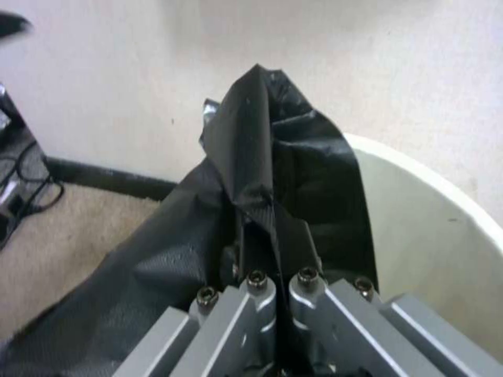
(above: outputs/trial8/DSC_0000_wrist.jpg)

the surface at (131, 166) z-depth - 52 centimetres
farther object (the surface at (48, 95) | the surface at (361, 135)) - the surface at (48, 95)
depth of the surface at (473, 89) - 29 centimetres
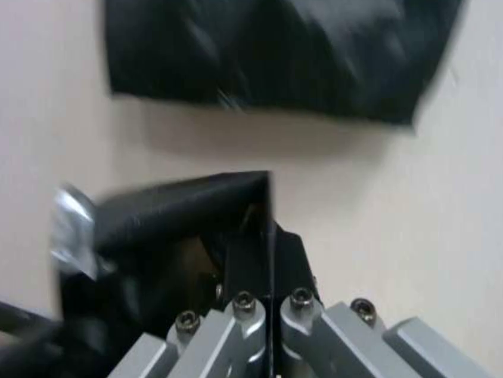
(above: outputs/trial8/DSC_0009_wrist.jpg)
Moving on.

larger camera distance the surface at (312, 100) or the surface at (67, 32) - the surface at (67, 32)
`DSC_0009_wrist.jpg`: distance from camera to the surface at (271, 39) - 24 centimetres
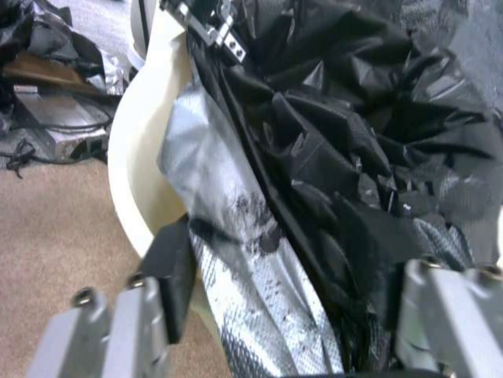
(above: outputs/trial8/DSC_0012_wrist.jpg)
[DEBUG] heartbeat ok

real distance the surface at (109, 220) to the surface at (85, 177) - 12 centimetres
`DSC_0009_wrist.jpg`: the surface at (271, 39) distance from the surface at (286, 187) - 14 centimetres
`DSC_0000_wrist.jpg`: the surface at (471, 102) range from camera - 30 centimetres
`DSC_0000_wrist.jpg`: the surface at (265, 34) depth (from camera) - 31 centimetres
